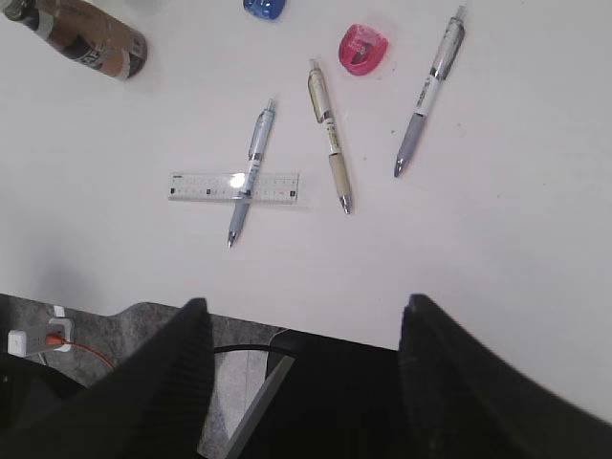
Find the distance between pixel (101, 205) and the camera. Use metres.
0.546 m, roughly.
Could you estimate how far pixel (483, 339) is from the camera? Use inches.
Close to 14.7 in.
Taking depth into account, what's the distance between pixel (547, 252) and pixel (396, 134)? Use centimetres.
Close to 15.3 cm.
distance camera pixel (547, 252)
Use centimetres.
That's 35.9 cm.
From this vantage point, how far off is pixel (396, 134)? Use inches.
The camera is 16.2 in from pixel (396, 134).
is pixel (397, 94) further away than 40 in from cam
Nope
